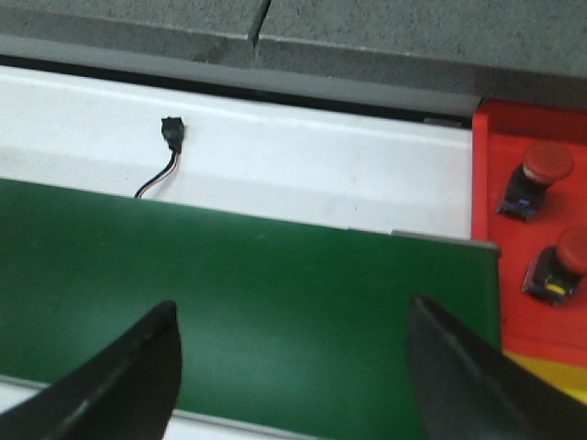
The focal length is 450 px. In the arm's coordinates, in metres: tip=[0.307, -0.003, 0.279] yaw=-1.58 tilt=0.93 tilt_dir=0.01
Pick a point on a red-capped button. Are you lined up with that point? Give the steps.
Red-capped button: at (571, 242)
Spot straight below the gripper: (313, 430)
Gap right in the image ≈ 0.189 m
Gap up in the image ≈ 0.116 m
Image right, in the arm's axes = (cos(yaw), sin(yaw)) = (cos(-1.58), sin(-1.58)) = (-0.009, -1.000)
Image up, in the arm's axes = (-sin(yaw), cos(yaw)) = (1.000, -0.009)
Move = gap right × image right + gap up × image up = 0.189 × (-0.009, -1.000) + 0.116 × (1.000, -0.009) = (0.114, -0.190) m
Target = tip + move = (0.307, -0.003) + (0.114, -0.190) = (0.421, -0.193) m
Distance to move = √(0.114² + (-0.190)²) = 0.222 m
Lined up (within 0.02 m)? 0.222 ≥ 0.02, so no
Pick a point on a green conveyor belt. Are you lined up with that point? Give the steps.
Green conveyor belt: at (294, 309)
Spot straight below the gripper: (313, 430)
Gap right in the image ≈ -0.009 m
Gap up in the image ≈ 0.074 m
Image right, in the arm's axes = (cos(yaw), sin(yaw)) = (cos(-1.58), sin(-1.58)) = (-0.009, -1.000)
Image up, in the arm's axes = (-sin(yaw), cos(yaw)) = (1.000, -0.009)
Move = gap right × image right + gap up × image up = -0.009 × (-0.009, -1.000) + 0.074 × (1.000, -0.009) = (0.074, 0.008) m
Target = tip + move = (0.307, -0.003) + (0.074, 0.008) = (0.381, 0.005) m
Distance to move = √(0.074² + 0.008²) = 0.074 m
Lined up (within 0.02 m)? 0.074 ≥ 0.02, so no
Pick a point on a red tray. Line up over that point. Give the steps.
Red tray: at (538, 329)
Spot straight below the gripper: (313, 430)
Gap right in the image ≈ 0.182 m
Gap up in the image ≈ 0.078 m
Image right, in the arm's axes = (cos(yaw), sin(yaw)) = (cos(-1.58), sin(-1.58)) = (-0.009, -1.000)
Image up, in the arm's axes = (-sin(yaw), cos(yaw)) = (1.000, -0.009)
Move = gap right × image right + gap up × image up = 0.182 × (-0.009, -1.000) + 0.078 × (1.000, -0.009) = (0.076, -0.183) m
Target = tip + move = (0.307, -0.003) + (0.076, -0.183) = (0.383, -0.186) m
Distance to move = √(0.076² + (-0.183)²) = 0.198 m
Lined up before moving (within 0.02 m)? 0.198 ≥ 0.02, so no
